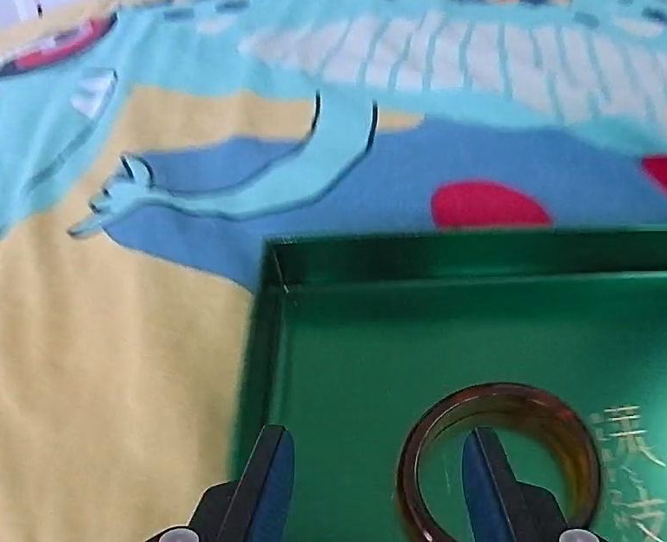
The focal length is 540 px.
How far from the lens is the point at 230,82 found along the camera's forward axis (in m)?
0.425

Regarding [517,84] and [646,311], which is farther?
[517,84]

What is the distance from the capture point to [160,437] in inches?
8.15

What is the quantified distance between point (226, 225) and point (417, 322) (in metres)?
0.123

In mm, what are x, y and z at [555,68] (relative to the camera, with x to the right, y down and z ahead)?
(176, -167, 384)

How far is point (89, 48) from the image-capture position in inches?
22.41

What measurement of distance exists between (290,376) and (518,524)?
153 mm

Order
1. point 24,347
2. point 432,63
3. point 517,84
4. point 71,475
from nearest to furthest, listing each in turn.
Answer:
point 71,475, point 24,347, point 517,84, point 432,63

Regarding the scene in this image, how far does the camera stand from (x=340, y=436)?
20.3 cm

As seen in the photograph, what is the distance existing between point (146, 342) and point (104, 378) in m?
0.027

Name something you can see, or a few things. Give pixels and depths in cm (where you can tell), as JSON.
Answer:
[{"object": "green tray", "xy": [540, 265], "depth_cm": 23.9}, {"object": "amber bangle", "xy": [575, 447]}]

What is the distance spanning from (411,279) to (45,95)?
18.05 inches

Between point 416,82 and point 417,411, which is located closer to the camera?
point 417,411

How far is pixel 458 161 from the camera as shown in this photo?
1.007 feet

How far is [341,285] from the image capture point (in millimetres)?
251

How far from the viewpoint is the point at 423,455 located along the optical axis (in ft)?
0.606

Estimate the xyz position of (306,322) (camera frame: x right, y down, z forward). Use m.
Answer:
(-0.012, 0.023, 0.242)

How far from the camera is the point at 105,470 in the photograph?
7.85 inches
